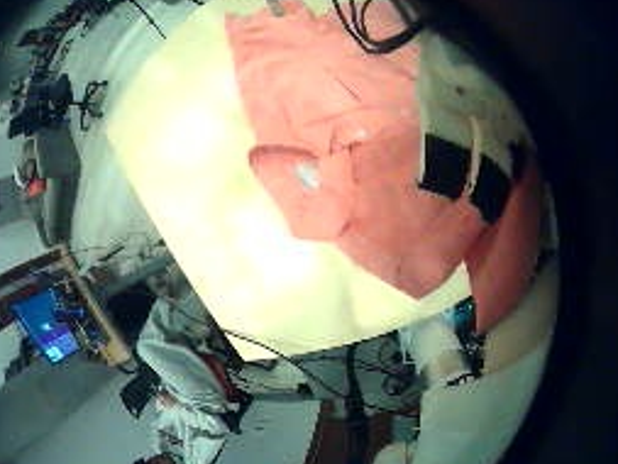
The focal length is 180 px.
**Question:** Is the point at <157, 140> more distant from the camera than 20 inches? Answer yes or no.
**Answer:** No

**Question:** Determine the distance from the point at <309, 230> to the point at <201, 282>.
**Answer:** Around 270 millimeters

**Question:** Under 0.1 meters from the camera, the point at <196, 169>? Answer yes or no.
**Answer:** No

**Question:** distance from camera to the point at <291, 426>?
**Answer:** Around 1028 millimeters

